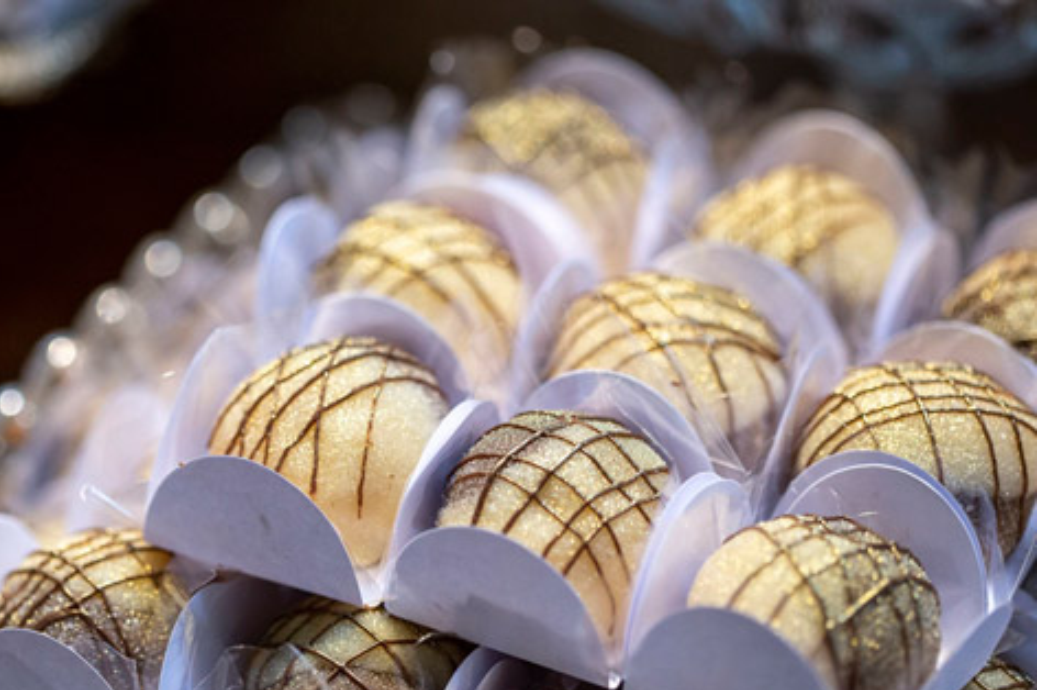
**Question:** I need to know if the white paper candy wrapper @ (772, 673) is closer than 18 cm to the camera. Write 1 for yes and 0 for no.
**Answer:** 0

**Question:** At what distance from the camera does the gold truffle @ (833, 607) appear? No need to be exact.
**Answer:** 29 cm

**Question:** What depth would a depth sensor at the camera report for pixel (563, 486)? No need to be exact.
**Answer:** 31 cm

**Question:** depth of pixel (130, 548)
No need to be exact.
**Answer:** 33 cm

